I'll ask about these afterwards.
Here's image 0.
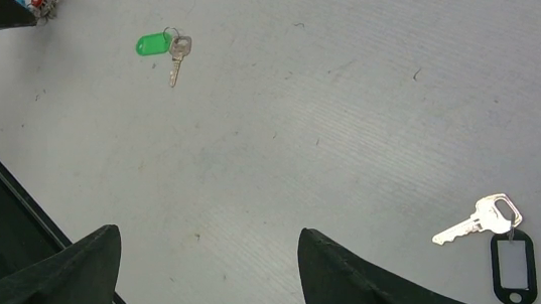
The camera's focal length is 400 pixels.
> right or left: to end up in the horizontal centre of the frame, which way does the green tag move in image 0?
Right.
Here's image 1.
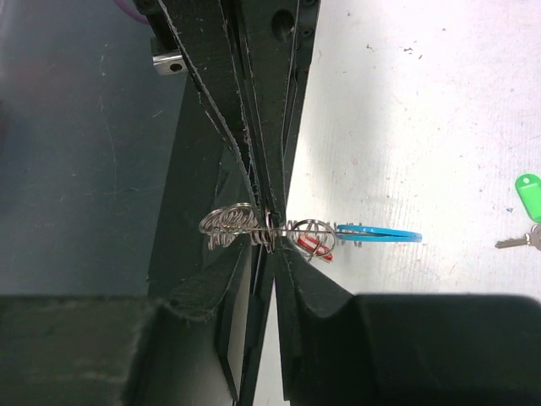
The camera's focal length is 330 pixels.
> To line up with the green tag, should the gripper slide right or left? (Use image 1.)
Right.
